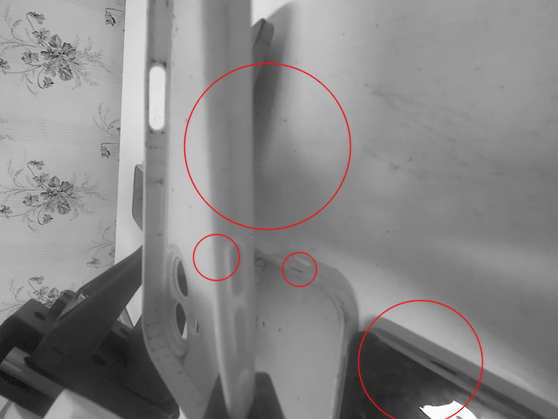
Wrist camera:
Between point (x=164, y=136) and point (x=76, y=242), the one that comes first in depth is point (x=164, y=136).
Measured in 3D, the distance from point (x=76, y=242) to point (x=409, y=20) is 66.7 cm.
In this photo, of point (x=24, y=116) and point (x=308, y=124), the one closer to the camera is point (x=308, y=124).
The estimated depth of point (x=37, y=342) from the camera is 14.3 cm.
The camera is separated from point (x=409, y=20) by 12.8 cm.
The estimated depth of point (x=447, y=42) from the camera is 11.8 cm.
